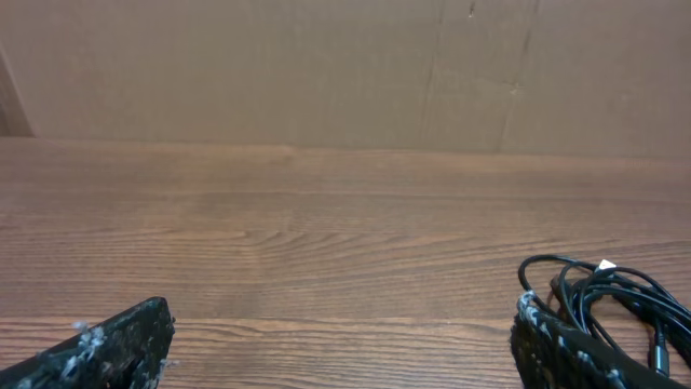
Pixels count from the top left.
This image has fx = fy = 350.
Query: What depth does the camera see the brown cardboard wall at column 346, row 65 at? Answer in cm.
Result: 56.2
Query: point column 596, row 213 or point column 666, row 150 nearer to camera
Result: point column 596, row 213
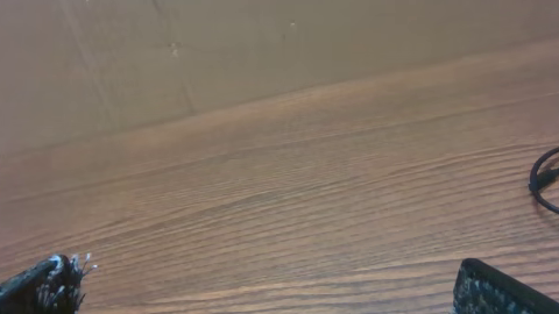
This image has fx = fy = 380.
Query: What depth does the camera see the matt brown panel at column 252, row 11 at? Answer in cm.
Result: 55.9
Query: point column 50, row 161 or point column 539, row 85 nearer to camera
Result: point column 539, row 85
